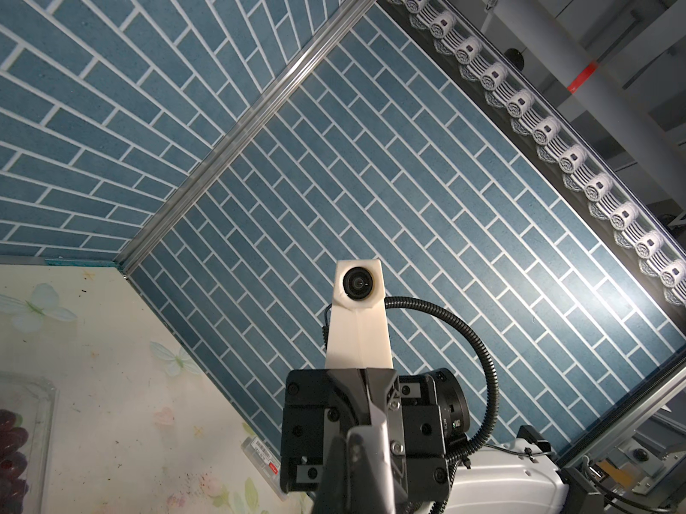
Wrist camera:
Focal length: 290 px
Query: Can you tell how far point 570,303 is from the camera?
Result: 638 mm.
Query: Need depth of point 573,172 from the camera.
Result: 651 mm.
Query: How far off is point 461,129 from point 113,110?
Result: 670 mm.
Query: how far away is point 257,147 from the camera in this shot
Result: 718 mm.
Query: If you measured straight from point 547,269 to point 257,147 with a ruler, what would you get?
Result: 729 mm.
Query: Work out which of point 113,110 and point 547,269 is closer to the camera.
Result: Point 113,110.
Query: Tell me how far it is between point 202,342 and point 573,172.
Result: 938 mm.
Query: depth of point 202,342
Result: 698 mm.
